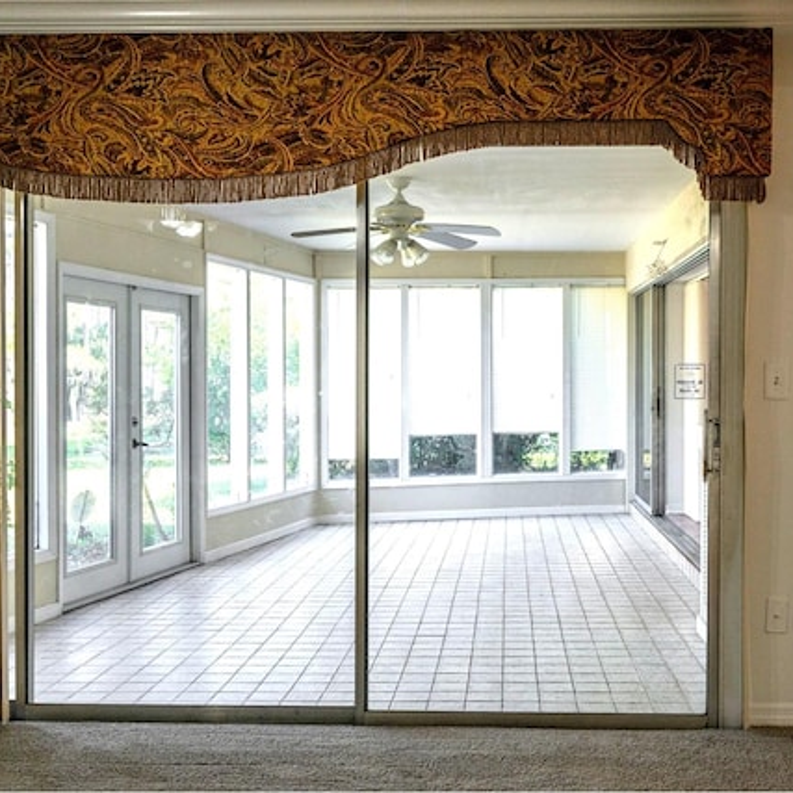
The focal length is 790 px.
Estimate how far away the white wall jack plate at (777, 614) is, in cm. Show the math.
Edge pixels: (777, 595), (775, 633)
True span ≈ 13.3 cm
Apparent span = √((777 - 775)² + (633 - 595)²) = 38 px
Depth = focal length × true span / apparent span = 790 × 13.3 / 38 = 276.5 cm
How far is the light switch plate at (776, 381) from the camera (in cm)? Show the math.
Edge pixels: (776, 361), (776, 400)
True span ≈ 13.6 cm
Apparent span = 400 - 361 = 39 px
Depth = focal length × true span / apparent span = 790 × 13.6 / 39 = 275.5 cm
